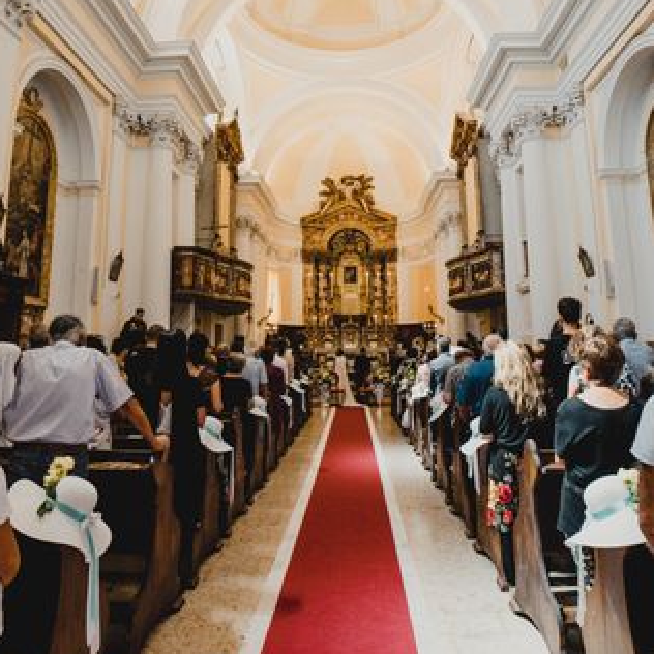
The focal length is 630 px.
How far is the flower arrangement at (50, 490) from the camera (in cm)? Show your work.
Opposite edges: (67, 456), (39, 516)
Actual size ≈ 23.8 cm
Size in pixels = √((67 − 39)² + (516 − 456)²) = 66 px
Depth = focal length × actual size ÷ size in pixels = 630 × 23.8 ÷ 66 = 227.2 cm
